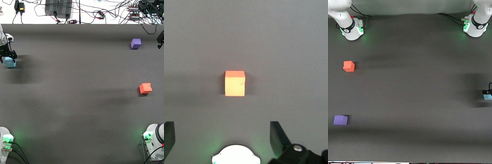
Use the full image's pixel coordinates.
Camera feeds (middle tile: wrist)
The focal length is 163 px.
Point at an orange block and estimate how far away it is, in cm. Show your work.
Location: (235, 83)
Opposite edges: (235, 70), (235, 96)
Apparent span = 96 - 70 = 26 px
Physical span ≈ 8.4 cm
Depth = focal length · physical span / apparent span = 163 · 8.4 / 26 = 52.7 cm
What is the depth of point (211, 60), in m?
0.534
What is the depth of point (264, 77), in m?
0.550
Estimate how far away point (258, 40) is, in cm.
51.4
